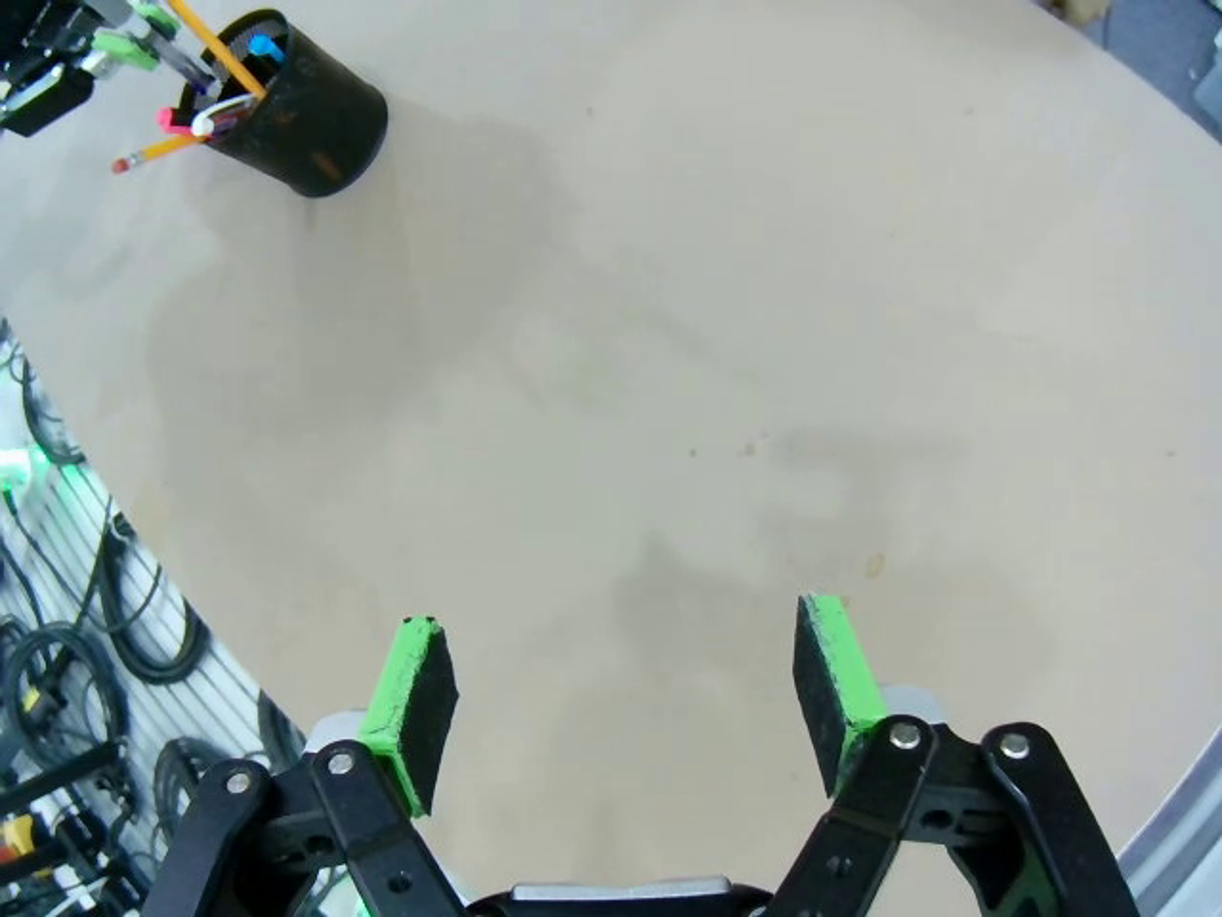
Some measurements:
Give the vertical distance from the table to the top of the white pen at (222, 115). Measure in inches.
4.7 inches
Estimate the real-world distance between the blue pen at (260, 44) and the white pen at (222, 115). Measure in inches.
2.3 inches
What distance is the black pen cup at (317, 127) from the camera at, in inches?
12.4 inches
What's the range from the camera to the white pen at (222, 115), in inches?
10.4 inches
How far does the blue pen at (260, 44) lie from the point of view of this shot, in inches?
11.2 inches
